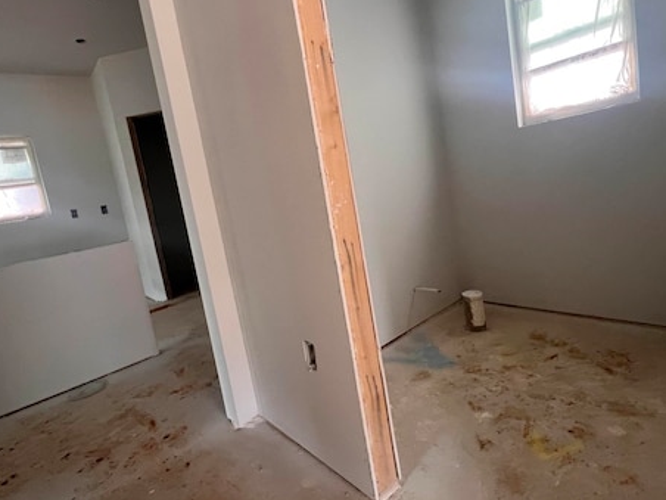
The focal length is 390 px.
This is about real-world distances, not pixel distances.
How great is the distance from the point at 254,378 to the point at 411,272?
133 cm

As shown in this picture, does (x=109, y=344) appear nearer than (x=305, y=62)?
No

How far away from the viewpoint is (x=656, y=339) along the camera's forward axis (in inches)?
82.0

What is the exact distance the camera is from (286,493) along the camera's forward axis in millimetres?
1531

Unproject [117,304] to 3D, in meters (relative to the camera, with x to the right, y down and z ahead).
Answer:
(-1.60, 0.39, 2.95)

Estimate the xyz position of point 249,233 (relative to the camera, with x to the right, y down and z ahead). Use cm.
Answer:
(-35, -7, 164)

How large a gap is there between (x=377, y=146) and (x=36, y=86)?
424 centimetres

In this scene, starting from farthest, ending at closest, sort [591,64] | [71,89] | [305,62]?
1. [71,89]
2. [591,64]
3. [305,62]

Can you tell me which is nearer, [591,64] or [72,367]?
[591,64]

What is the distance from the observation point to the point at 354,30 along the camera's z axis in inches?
93.6

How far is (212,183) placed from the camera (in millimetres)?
1784

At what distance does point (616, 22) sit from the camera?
1.98m

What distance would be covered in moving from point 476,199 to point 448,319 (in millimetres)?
915

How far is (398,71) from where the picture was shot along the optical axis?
2.63m

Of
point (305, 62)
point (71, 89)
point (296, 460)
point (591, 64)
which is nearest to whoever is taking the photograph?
point (305, 62)

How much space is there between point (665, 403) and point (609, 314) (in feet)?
2.83

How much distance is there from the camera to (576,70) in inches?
86.6

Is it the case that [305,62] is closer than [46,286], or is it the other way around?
[305,62]

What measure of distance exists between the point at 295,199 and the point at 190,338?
8.39 feet

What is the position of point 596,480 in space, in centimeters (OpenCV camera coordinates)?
(91, 79, 134)

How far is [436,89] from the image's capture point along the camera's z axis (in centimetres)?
282

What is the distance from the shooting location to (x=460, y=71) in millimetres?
2653

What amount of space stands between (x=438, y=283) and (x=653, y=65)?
1817mm
